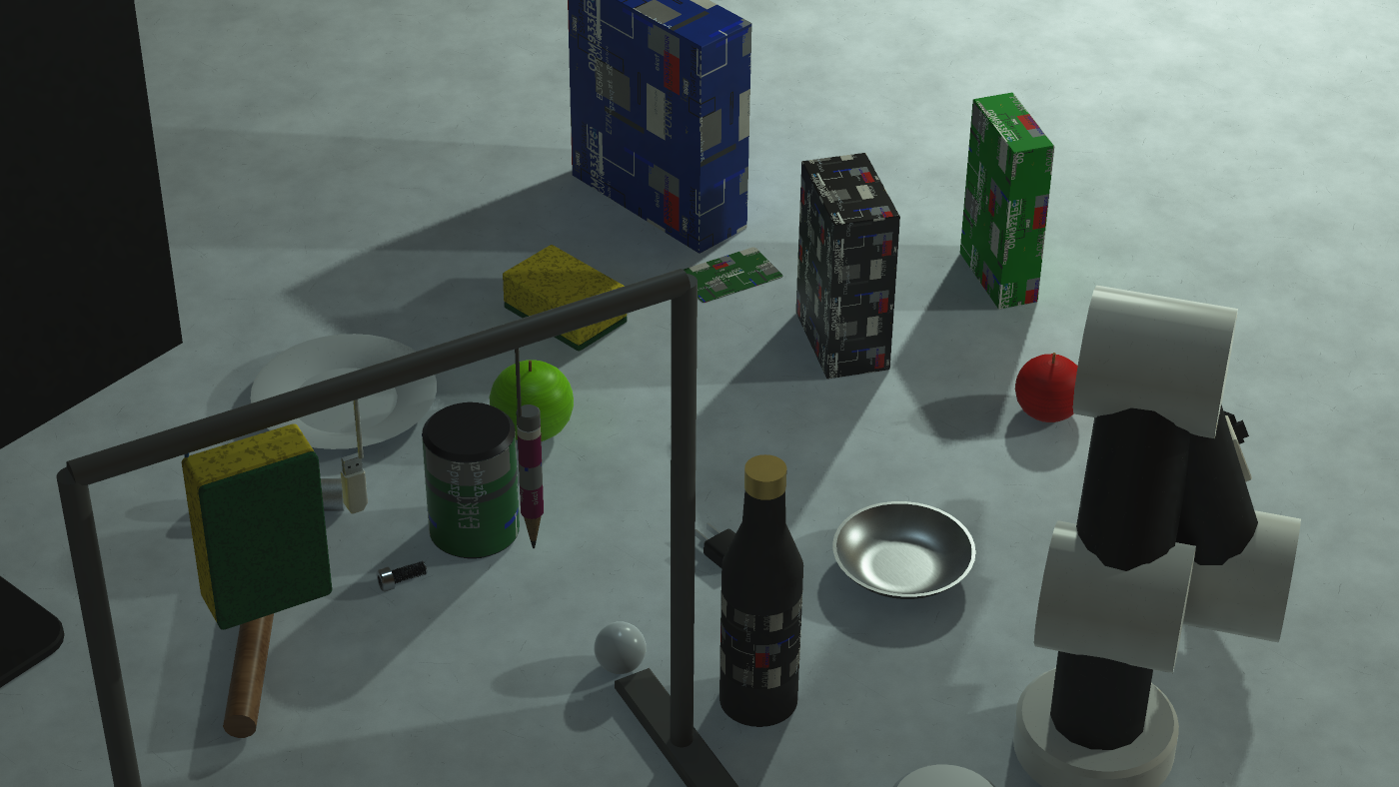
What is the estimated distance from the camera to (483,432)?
2114mm

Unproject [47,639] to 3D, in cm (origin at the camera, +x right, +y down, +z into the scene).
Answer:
(-50.6, 19.1, 207.0)

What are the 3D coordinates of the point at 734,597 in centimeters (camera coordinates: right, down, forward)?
(2.6, 14.9, 194.5)

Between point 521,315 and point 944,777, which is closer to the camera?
point 944,777

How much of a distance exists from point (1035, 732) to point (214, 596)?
0.650 m

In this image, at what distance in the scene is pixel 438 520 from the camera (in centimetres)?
214.5

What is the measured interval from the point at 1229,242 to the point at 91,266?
3.540ft

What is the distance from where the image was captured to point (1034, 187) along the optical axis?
235.6 cm

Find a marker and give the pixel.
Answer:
[530,468]

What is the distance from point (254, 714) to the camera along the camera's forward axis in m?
1.996

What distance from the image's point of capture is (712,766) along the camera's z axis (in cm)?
196.8

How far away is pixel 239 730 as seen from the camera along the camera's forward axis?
199.7 centimetres

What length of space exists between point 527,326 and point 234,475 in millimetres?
210

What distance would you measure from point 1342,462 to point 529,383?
27.29 inches

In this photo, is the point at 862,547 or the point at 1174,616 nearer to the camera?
the point at 1174,616

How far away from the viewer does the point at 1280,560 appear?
190.9 centimetres

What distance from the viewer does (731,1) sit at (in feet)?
9.382

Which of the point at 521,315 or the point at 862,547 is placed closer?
the point at 862,547

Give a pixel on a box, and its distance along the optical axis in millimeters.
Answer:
(846, 265), 2275 millimeters
